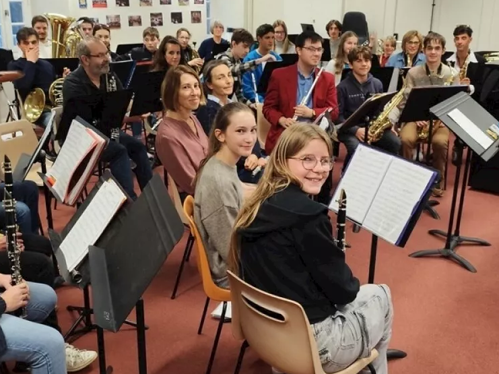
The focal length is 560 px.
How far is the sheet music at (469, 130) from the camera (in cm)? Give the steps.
Edges: (452, 110), (490, 146)
Real span ≈ 34.0 cm
Apparent span = sqrt((490 - 452)^2 + (146 - 110)^2) = 52 px
Distance = focal length * real span / apparent span = 560 * 34.0 / 52 = 366.2 cm
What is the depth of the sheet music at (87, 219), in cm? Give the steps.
Edges: (118, 184), (59, 266)
Real span ≈ 35.7 cm
Apparent span = sqrt((118 - 59)^2 + (266 - 184)^2) = 101 px
Distance = focal length * real span / apparent span = 560 * 35.7 / 101 = 197.9 cm
